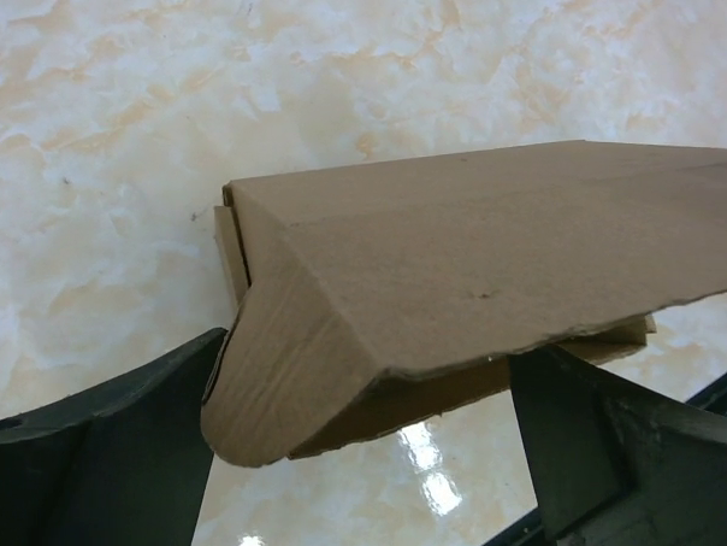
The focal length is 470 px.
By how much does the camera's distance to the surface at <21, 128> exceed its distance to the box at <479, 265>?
11.3 centimeters

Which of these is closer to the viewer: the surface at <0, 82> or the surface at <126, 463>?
the surface at <126, 463>

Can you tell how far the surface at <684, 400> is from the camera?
28.5 centimeters

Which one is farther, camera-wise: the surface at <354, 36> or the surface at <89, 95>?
the surface at <354, 36>

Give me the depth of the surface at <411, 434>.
22.6 centimeters

